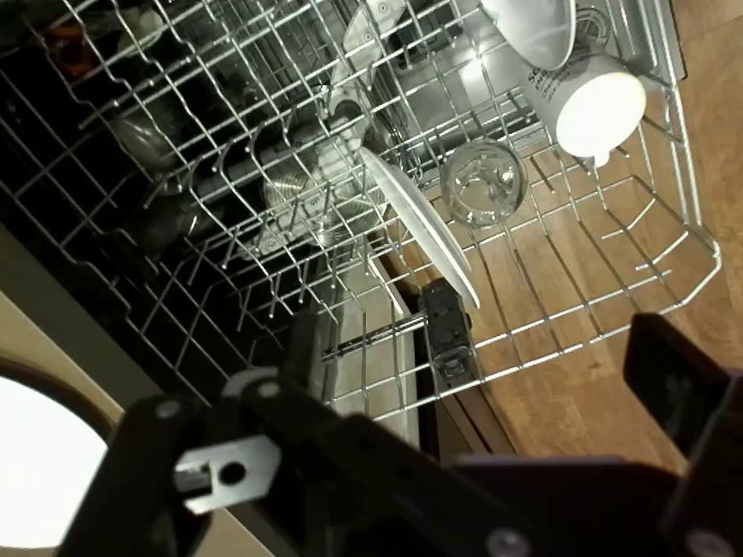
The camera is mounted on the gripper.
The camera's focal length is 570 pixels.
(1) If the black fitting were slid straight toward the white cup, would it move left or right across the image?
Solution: right
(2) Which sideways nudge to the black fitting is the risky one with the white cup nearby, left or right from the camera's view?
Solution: right
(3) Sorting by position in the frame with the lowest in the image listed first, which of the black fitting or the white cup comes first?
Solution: the black fitting
